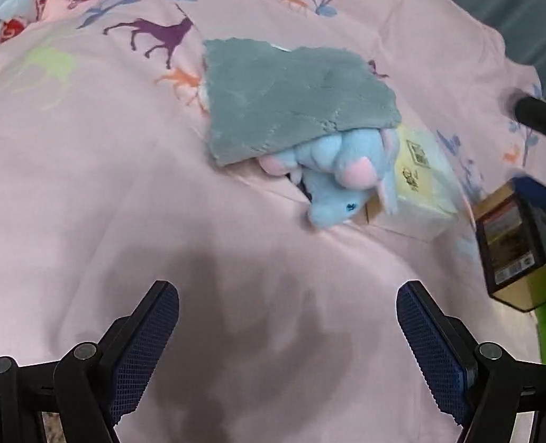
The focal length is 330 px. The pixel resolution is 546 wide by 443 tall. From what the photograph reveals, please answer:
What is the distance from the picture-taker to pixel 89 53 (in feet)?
0.729

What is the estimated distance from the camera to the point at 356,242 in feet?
0.874

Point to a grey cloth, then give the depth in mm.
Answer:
(292, 98), 207 mm

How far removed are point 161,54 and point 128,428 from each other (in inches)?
11.49

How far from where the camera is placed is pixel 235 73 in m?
0.227

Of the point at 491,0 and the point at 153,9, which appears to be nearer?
the point at 153,9

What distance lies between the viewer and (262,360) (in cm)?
18.4

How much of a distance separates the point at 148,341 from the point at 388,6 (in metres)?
0.668

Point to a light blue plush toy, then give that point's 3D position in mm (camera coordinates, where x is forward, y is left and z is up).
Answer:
[339, 173], at (199, -41, 30)

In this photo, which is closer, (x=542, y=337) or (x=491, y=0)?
(x=542, y=337)

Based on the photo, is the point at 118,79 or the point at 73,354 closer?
the point at 73,354

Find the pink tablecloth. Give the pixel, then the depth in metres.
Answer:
[54,204], 0.164 metres

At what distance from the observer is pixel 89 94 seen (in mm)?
208

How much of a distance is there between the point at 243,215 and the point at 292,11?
0.410m

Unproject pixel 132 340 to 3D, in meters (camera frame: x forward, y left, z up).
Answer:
(0.080, 0.039, -0.033)

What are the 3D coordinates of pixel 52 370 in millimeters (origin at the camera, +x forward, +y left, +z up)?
(67, 60, -42)

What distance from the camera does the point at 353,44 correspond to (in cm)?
49.2

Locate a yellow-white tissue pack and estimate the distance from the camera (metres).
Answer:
(425, 188), 0.275 metres

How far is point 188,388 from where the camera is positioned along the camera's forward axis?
15.7 cm

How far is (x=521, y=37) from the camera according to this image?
0.791m

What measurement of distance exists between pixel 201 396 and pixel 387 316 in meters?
0.157
